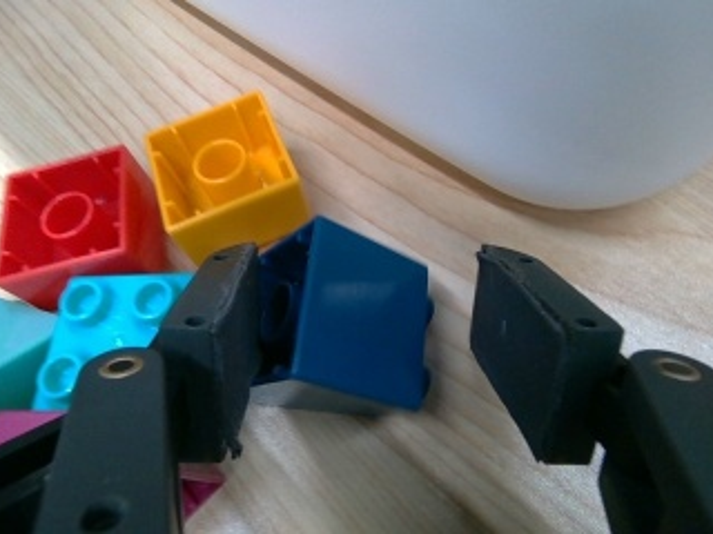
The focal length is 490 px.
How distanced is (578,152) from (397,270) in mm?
40

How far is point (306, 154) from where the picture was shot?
13.9cm

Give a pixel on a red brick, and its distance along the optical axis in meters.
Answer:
[72, 223], 0.115 meters

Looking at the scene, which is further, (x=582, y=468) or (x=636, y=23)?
(x=582, y=468)

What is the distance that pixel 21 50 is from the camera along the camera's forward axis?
176 mm

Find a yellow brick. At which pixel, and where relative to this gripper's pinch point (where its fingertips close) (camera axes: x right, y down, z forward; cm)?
(226, 170), offset (-3.5, -3.3, 0.6)

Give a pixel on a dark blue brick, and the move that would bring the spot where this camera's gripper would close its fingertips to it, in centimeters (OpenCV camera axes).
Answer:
(355, 319), offset (-0.2, 0.2, -1.9)

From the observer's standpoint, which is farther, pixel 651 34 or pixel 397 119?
pixel 397 119

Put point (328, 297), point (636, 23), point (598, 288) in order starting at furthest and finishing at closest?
point (598, 288) → point (328, 297) → point (636, 23)

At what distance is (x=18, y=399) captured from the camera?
0.094 meters

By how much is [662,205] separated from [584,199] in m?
0.031

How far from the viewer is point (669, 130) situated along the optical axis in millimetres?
84

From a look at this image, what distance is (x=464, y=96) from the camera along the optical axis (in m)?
0.096

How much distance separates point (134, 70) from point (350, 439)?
0.472ft

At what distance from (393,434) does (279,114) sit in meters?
0.099

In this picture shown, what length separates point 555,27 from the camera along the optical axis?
72 mm

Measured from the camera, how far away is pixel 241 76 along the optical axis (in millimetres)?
157

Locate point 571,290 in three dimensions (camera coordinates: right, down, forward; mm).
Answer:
(34, 4, 80)

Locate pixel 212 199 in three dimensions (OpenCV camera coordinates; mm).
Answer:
(-35, -16, 115)

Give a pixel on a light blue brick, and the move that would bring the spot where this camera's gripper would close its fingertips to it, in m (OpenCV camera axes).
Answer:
(103, 328), offset (-0.055, 0.004, -0.014)

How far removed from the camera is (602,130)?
8.5 centimetres
